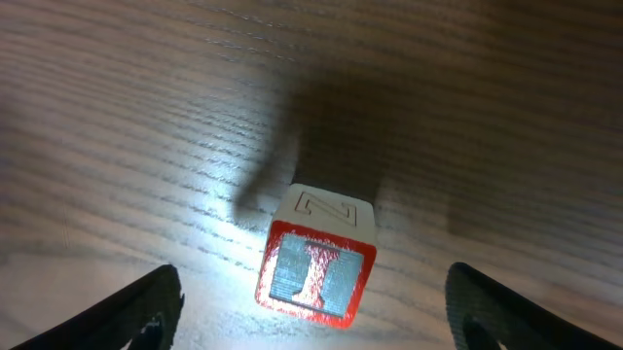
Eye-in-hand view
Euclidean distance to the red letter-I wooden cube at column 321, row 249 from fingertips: 2cm
